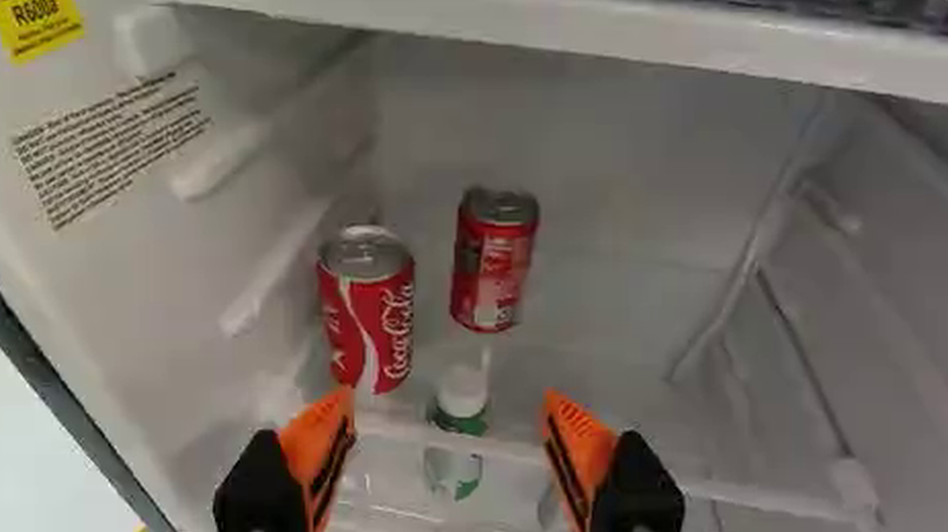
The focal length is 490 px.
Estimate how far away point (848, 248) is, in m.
0.36
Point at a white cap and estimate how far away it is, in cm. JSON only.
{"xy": [461, 387], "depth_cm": 38.8}
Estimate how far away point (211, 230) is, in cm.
24.0
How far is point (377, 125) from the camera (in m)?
0.45
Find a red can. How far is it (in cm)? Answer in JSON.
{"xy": [367, 264], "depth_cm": 28.6}
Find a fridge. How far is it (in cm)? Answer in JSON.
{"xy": [130, 54], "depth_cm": 17.3}
